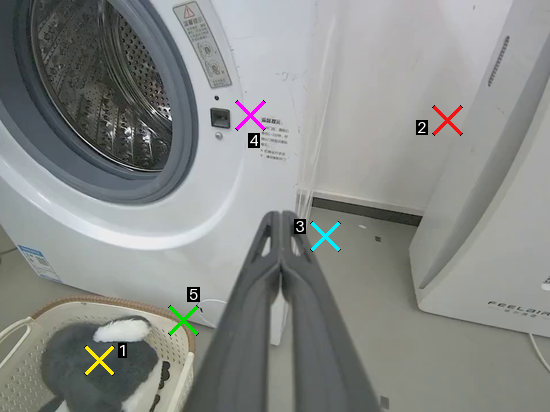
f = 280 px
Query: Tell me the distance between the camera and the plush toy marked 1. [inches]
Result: 17.8 inches
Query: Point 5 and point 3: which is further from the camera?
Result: point 3
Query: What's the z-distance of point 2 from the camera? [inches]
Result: 28.3 inches
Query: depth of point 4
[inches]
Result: 11.6 inches
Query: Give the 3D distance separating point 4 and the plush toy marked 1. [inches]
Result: 18.1 inches
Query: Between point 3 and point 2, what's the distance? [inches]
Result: 18.1 inches
